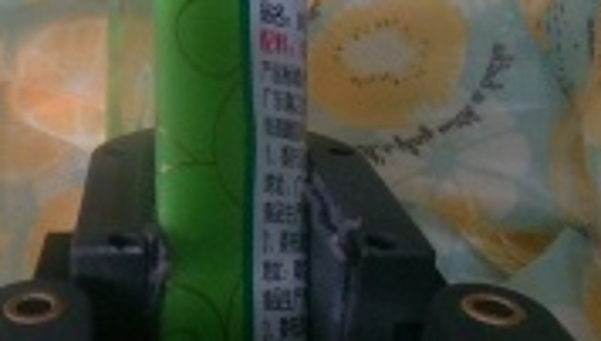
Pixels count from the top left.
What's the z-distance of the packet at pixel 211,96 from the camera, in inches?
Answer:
Its depth is about 3.2 in.
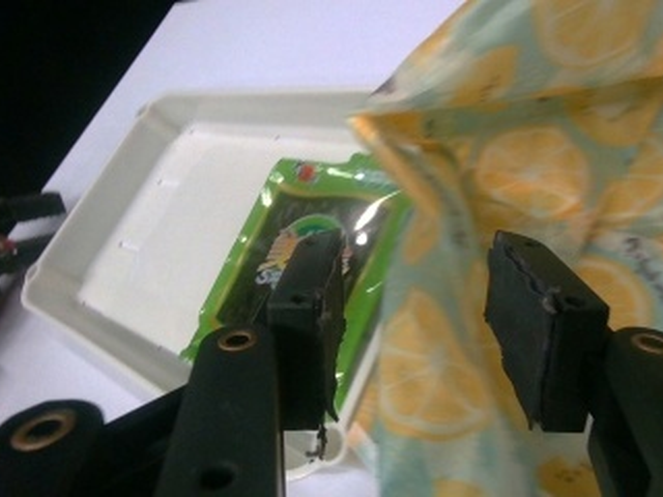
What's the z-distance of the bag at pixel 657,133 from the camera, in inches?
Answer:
Its depth is about 7.3 in.
